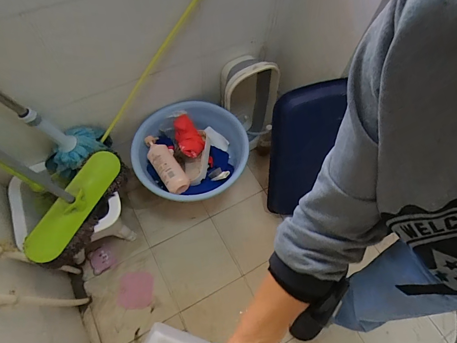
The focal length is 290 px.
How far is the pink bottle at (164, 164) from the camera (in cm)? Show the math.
Edge pixels: (148, 135), (184, 192)
Actual size: about 25.2 cm
Apparent size = sqrt((184 - 148)^2 + (192 - 135)^2) = 67 px
Depth = focal length * actual size / apparent size = 290 * 25.2 / 67 = 109.1 cm
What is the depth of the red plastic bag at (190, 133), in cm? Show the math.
Edge pixels: (175, 117), (198, 155)
Actual size: about 17.8 cm
Apparent size = sqrt((198 - 175)^2 + (155 - 117)^2) = 44 px
Depth = focal length * actual size / apparent size = 290 * 17.8 / 44 = 117.3 cm
